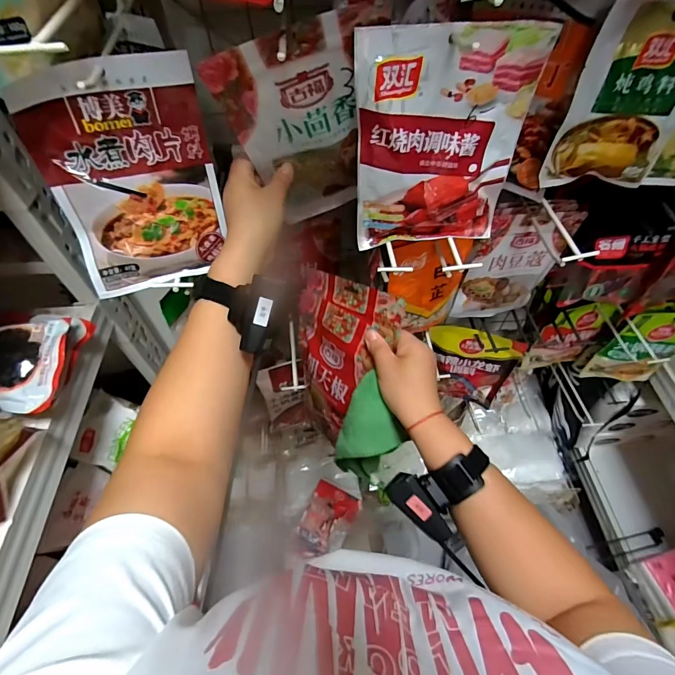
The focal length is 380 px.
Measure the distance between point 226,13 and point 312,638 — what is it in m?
0.68

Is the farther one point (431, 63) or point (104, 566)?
point (431, 63)

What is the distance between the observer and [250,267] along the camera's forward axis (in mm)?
372

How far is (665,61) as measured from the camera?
0.36 meters

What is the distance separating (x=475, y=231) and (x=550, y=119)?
0.445 ft

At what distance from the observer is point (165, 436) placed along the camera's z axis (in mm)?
305

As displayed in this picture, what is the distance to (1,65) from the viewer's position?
0.864ft

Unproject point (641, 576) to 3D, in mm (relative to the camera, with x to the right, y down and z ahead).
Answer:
(772, 609, 970)

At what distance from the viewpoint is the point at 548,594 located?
321 millimetres

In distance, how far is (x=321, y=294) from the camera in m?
0.51

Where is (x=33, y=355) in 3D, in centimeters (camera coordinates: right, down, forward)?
(-41.4, 2.5, 51.9)

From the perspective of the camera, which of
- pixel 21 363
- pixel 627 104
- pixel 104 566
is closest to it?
pixel 104 566

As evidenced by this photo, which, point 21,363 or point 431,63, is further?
point 21,363

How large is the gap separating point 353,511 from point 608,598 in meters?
0.81

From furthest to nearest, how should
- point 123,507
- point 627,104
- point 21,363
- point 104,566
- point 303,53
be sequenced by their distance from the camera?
point 21,363, point 627,104, point 303,53, point 123,507, point 104,566

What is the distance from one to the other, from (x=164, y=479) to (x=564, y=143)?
509mm

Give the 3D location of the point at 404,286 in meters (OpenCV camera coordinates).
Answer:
(0.091, -0.070, 0.522)

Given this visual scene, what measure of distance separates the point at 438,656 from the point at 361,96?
1.360 feet

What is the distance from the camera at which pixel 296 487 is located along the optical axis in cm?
108.0

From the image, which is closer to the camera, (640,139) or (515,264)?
(640,139)

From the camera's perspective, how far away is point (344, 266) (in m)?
0.57

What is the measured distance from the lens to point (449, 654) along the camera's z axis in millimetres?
223

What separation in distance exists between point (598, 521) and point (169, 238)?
54.85 inches
